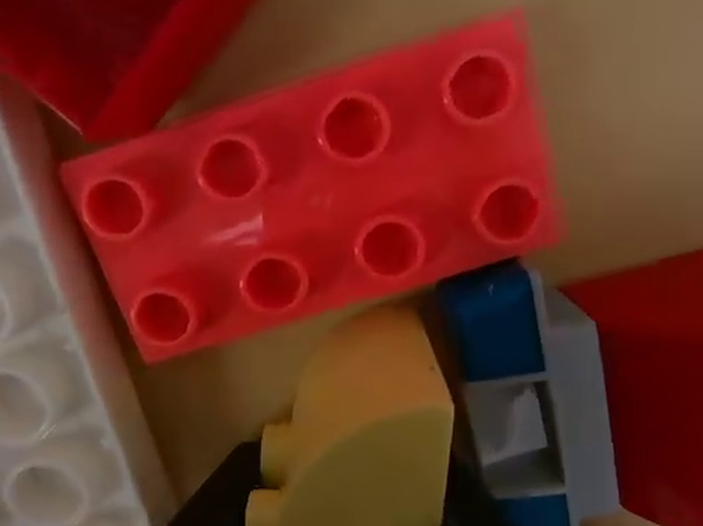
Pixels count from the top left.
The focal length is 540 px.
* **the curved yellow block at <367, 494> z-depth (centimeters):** 7
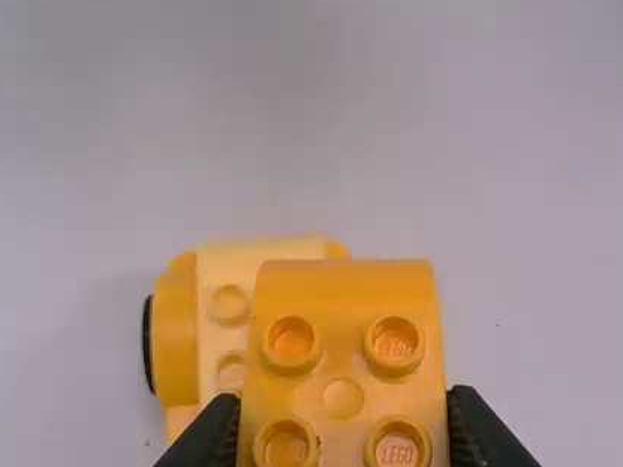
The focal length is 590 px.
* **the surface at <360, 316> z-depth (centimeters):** 10
